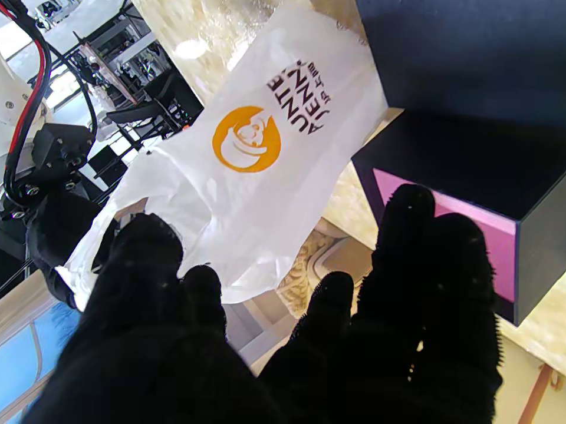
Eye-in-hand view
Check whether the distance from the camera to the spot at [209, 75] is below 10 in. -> No
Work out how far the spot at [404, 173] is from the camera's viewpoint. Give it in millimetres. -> 224 mm
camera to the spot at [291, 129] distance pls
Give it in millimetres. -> 237 mm
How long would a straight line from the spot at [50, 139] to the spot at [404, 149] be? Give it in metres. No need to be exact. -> 0.31 m
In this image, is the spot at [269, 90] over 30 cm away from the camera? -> No
